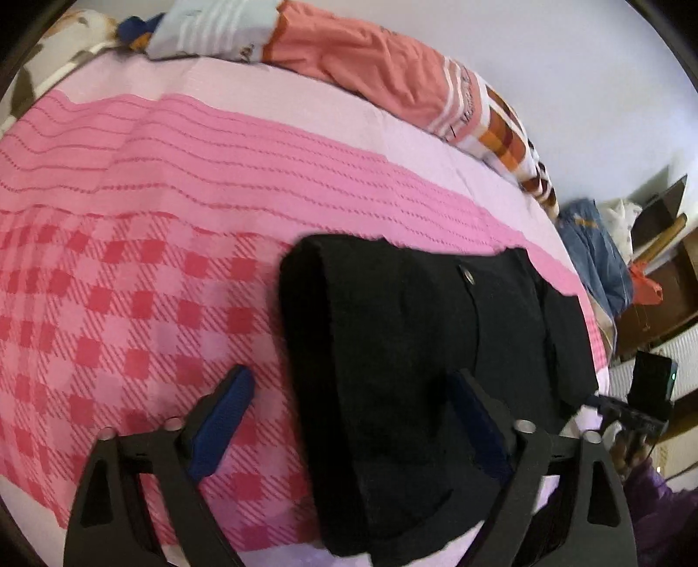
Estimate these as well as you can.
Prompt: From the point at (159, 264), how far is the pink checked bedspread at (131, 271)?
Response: 1.6 cm

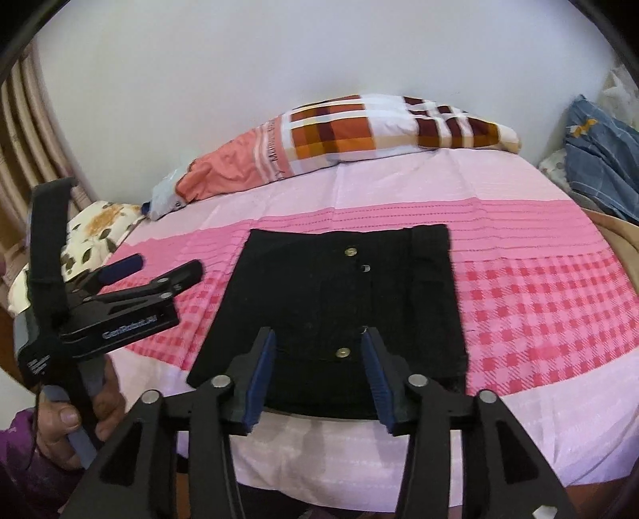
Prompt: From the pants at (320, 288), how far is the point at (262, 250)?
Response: 10.4 cm

